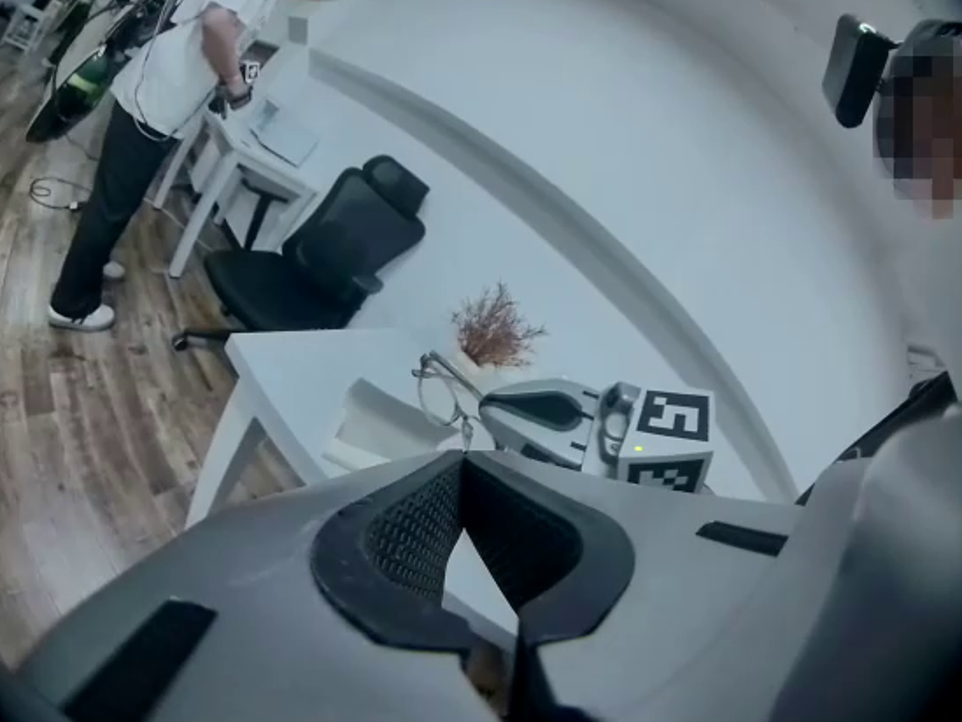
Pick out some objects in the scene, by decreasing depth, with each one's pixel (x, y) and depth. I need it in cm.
black office chair: [326, 270], 113.7 cm
laptop: [275, 128], 109.2 cm
dried reddish plant: [491, 330], 60.7 cm

